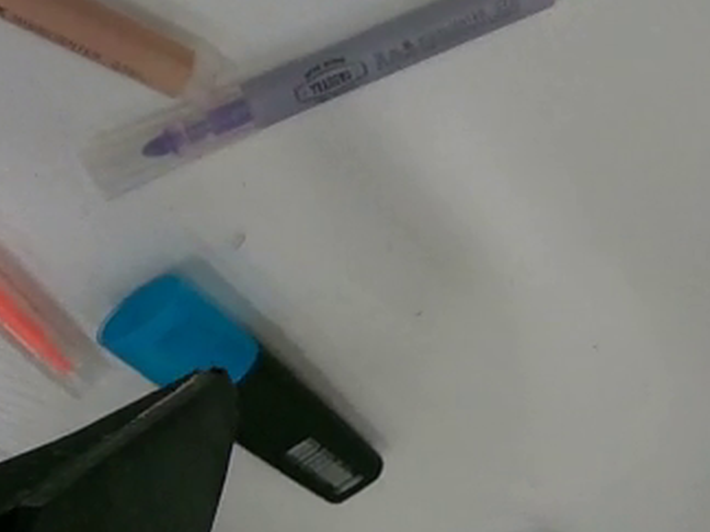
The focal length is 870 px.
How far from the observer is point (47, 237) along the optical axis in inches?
8.51

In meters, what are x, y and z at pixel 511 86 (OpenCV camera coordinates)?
(0.041, -0.047, 0.220)

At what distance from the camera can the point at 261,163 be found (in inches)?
8.55

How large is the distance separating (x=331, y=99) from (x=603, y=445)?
18.9cm

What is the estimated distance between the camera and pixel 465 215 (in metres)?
0.242

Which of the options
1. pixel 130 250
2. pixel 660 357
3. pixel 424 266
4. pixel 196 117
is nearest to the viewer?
pixel 196 117

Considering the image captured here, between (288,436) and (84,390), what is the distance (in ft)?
0.187

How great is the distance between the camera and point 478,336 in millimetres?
272

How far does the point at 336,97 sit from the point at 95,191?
6.0 centimetres

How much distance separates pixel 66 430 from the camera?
0.254m

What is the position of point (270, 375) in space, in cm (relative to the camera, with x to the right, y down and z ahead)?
(-2.3, 3.0, 24.5)

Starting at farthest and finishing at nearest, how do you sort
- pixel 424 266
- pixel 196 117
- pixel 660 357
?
pixel 660 357
pixel 424 266
pixel 196 117

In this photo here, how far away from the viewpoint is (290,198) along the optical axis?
22.5cm

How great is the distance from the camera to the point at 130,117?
0.202 metres

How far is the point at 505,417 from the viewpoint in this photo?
30.0 cm

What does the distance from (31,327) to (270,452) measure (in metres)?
0.075

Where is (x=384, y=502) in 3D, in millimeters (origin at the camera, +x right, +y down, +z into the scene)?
(11, 85, 311)

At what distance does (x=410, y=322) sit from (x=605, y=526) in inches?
6.57

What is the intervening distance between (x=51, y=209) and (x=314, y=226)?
0.063m

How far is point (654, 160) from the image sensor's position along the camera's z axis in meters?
0.247

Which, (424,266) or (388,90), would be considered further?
(424,266)

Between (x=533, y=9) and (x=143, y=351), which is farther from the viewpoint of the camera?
(x=143, y=351)

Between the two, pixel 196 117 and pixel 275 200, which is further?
pixel 275 200
